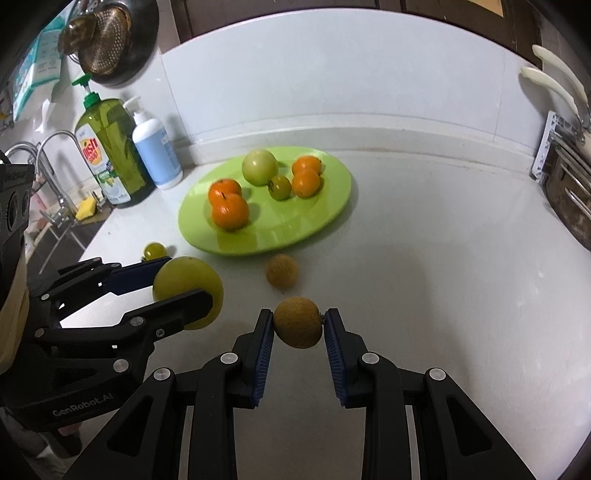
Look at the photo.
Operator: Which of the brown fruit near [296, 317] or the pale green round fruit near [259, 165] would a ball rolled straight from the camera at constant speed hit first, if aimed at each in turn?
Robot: the brown fruit
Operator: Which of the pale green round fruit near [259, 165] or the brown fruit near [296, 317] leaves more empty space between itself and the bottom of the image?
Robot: the pale green round fruit
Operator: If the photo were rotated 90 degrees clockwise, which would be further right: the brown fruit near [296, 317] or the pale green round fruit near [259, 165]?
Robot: the pale green round fruit
